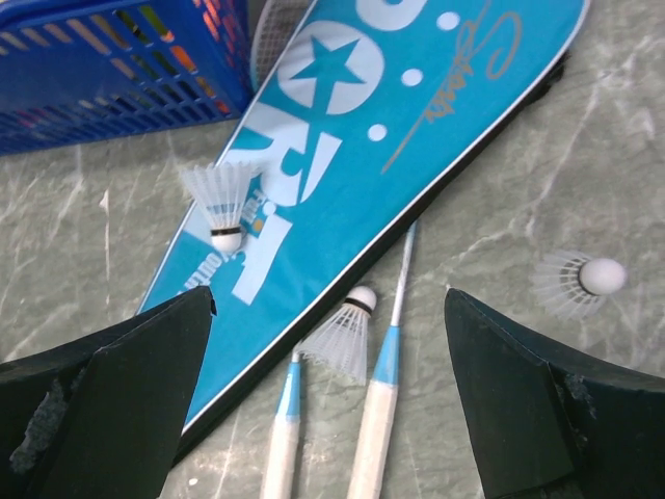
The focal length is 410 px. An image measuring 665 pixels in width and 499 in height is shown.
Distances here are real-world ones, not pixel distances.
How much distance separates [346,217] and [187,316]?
24.1cm

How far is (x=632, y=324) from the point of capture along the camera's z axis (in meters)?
0.341

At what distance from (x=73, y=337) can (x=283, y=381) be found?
0.742 ft

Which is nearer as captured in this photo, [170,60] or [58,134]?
[170,60]

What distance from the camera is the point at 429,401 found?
1.160ft

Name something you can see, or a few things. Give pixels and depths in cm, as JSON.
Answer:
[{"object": "racket handles", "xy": [372, 426], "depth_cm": 33.5}]

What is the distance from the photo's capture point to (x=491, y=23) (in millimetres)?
372

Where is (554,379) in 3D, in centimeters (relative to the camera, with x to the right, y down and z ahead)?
(3.8, 2.4, 7.3)

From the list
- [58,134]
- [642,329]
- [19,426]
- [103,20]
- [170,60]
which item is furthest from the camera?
[58,134]

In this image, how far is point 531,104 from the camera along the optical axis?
0.387 meters

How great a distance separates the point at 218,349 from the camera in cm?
36.3

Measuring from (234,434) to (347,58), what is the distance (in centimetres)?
36.7

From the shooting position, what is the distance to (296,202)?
37.1cm

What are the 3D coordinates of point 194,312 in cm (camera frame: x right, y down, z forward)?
(-4.8, 2.1, 13.4)

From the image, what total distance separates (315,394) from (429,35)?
34.8 centimetres

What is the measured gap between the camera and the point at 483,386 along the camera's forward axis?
10.8 cm

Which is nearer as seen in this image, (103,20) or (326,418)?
(103,20)

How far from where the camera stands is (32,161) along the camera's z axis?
46.0cm
